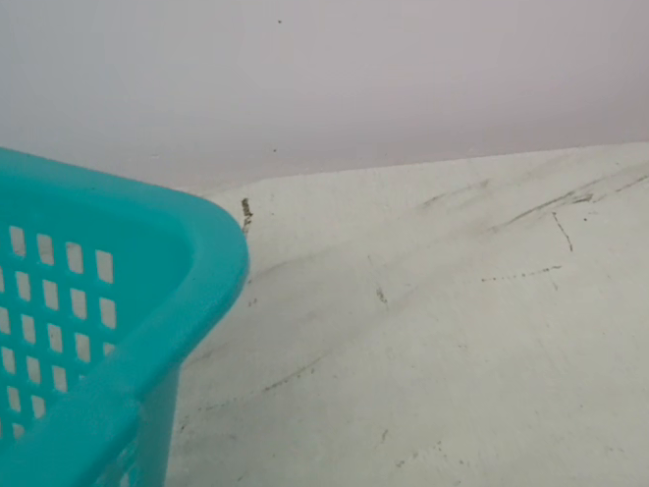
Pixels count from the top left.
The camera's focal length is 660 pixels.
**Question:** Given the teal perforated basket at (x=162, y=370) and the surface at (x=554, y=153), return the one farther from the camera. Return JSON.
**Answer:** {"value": "surface at (x=554, y=153)"}

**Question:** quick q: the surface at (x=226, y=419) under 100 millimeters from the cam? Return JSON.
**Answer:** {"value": false}

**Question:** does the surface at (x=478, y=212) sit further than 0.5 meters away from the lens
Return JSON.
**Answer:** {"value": false}

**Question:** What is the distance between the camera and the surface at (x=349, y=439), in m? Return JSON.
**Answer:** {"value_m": 0.250}

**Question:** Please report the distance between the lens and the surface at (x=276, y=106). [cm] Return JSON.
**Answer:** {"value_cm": 42.3}

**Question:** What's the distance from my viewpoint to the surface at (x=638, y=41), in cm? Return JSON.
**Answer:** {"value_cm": 41.7}

